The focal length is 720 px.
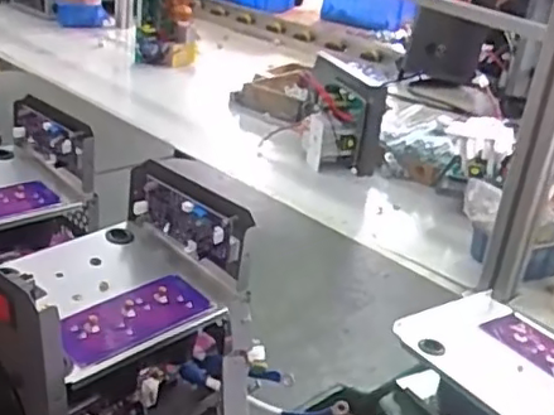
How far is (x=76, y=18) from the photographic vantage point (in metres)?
2.074

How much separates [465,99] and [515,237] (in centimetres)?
97.1

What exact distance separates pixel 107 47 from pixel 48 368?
164.9 centimetres

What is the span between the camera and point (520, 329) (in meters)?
0.731

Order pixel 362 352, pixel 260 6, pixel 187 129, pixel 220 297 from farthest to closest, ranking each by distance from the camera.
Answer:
pixel 260 6, pixel 187 129, pixel 362 352, pixel 220 297

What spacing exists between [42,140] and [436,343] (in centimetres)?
46.7

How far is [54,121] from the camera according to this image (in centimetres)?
75.6

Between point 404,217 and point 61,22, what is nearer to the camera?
point 404,217

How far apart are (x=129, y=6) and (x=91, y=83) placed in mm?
539

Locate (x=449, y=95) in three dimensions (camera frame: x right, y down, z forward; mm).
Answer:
(437, -287, 1857)

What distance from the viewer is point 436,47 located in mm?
1882

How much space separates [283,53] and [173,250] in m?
1.850

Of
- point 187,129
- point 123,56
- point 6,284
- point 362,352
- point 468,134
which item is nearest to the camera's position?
point 6,284

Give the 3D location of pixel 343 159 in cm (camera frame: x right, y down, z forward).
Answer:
(11.5, -8.5, 127.0)

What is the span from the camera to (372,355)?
768mm

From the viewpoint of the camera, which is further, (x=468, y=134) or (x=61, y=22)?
(x=61, y=22)

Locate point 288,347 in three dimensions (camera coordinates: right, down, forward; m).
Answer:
(0.011, 0.148, 0.764)

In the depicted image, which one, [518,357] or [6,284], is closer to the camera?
[6,284]

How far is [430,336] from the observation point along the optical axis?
0.702 m

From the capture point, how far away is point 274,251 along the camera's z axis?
38.68 inches

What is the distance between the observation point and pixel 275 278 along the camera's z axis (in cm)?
89.8

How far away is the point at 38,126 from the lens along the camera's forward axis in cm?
78.0

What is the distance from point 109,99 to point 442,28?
0.847 metres
